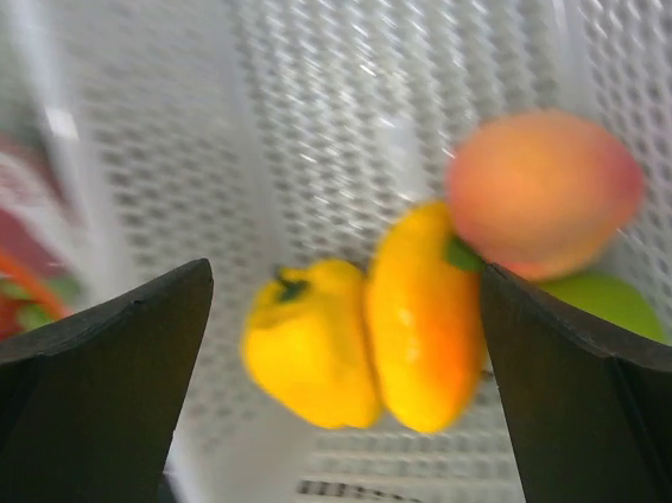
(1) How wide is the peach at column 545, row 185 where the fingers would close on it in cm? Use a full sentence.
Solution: The breadth of the peach at column 545, row 185 is about 7cm.
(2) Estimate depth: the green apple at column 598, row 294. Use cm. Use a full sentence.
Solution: Seen from the camera, the green apple at column 598, row 294 lies at a depth of 19cm.
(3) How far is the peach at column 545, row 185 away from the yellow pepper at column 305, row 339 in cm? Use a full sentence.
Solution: A string stretched from the peach at column 545, row 185 to the yellow pepper at column 305, row 339 would measure 13cm.
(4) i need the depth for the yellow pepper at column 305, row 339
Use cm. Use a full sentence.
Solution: The camera depth at the yellow pepper at column 305, row 339 is 23cm.
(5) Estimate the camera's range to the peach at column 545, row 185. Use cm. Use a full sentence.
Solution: The distance between the lens and the peach at column 545, row 185 is 18cm.
